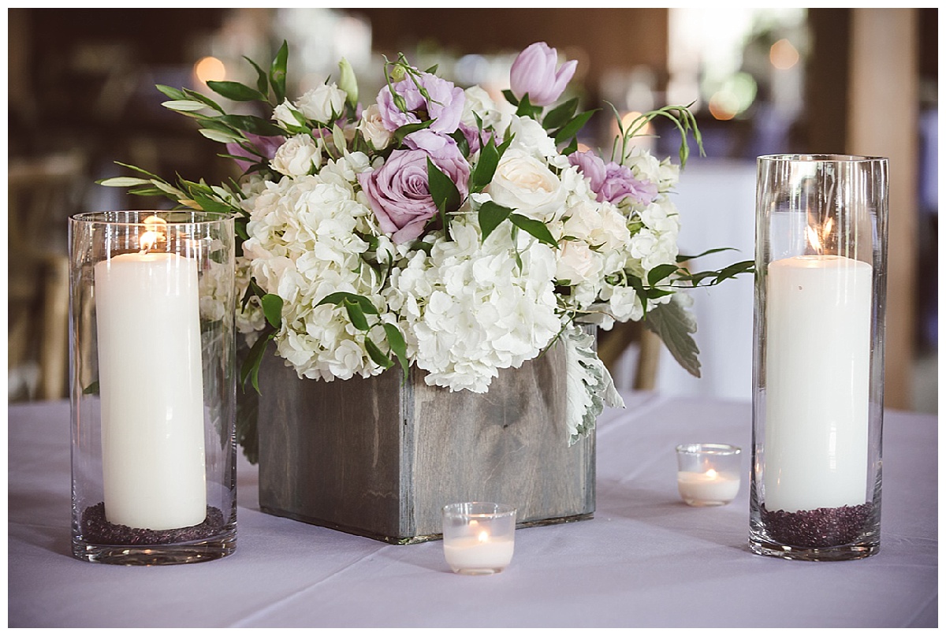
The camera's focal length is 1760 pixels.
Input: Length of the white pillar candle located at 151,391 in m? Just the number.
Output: 0.20
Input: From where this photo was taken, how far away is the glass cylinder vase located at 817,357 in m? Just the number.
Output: 1.28
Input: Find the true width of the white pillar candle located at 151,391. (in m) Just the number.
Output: 0.07
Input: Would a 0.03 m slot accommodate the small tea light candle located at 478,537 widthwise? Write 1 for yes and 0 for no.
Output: 0
